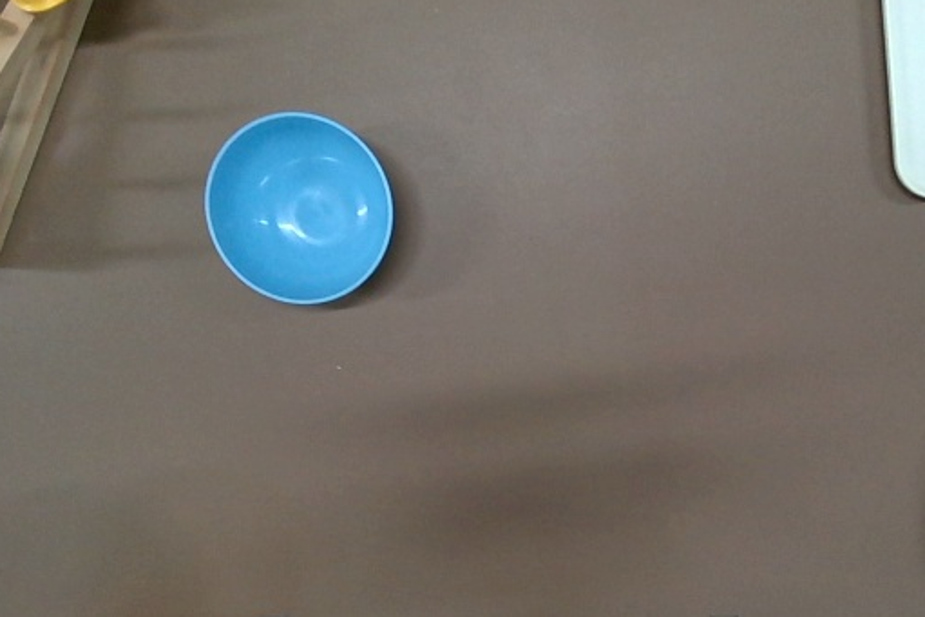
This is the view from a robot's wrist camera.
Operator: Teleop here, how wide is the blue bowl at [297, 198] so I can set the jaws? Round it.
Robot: 13 centimeters
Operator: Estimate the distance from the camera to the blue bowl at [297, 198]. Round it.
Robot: 54 centimeters
